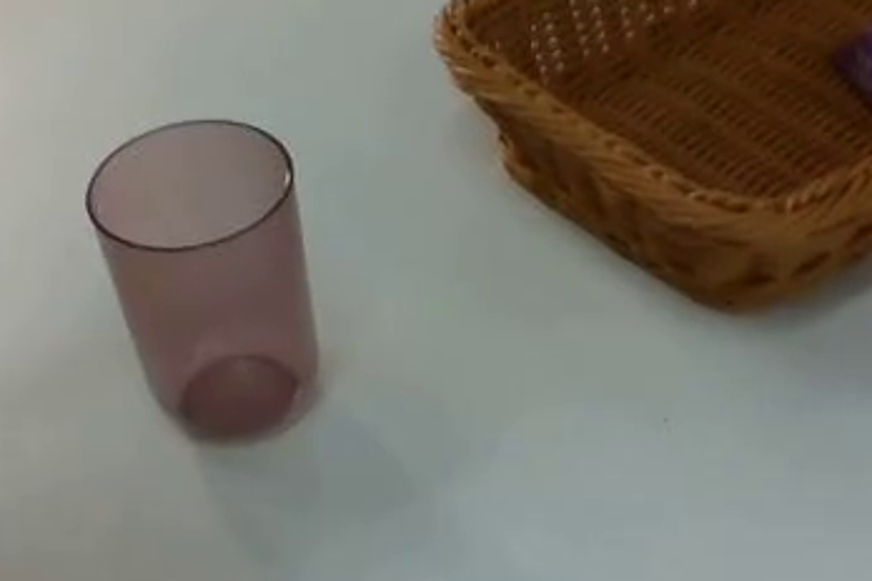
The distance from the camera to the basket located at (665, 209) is 52.1 cm.
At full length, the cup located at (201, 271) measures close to 11.2 cm.
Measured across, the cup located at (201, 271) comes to 6.4 cm.
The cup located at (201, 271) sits 48.9 cm from the camera.
